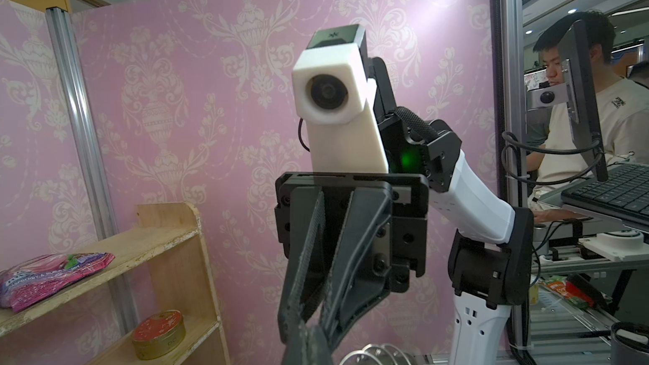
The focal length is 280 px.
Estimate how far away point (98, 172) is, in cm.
73.3
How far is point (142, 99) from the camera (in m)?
0.708
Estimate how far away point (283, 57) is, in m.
0.655
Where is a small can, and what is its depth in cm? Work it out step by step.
Location: (159, 334)
Opposite edges: (151, 316), (166, 353)
Size in the image = √((166 − 151)² + (353 − 316)²) = 40 px
Actual size ≈ 8.6 cm
Depth = focal length × actual size / size in the image = 280 × 8.6 / 40 = 60.2 cm
